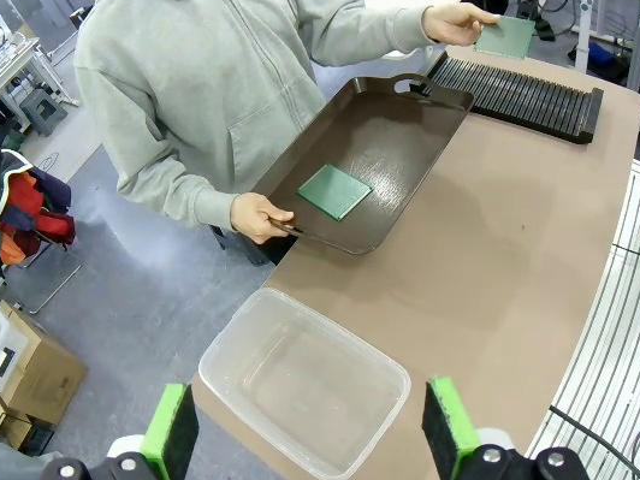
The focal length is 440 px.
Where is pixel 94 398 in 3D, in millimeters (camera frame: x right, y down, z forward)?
(-1119, 782, 1851)

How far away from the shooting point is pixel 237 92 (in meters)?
0.743

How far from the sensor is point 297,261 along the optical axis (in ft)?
2.959

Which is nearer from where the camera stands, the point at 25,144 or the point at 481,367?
the point at 481,367

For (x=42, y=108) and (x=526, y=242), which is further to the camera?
(x=42, y=108)

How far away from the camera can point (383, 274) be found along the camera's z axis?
83.0 centimetres

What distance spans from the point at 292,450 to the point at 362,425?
14.0 centimetres

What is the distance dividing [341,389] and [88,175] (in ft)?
9.711

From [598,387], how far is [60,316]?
102.90 inches

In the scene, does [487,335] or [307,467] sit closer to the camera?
[307,467]

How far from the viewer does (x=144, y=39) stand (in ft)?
2.052

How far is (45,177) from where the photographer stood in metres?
2.380

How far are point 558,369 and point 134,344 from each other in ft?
6.305

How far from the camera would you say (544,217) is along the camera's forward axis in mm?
796

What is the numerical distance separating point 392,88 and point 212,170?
40.5 cm

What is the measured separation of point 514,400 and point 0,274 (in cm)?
330.3

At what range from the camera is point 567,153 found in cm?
86.1

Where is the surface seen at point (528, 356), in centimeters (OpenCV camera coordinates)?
(35.6, 19.5, 66.2)

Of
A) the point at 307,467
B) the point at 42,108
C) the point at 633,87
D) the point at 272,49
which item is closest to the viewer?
the point at 307,467

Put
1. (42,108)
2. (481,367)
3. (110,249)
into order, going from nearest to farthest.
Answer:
(481,367) → (110,249) → (42,108)

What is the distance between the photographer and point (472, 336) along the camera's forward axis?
71.1 cm

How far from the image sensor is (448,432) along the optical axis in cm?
11.5

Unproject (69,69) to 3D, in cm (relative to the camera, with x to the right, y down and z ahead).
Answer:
(-312.7, -217.9, 452.3)
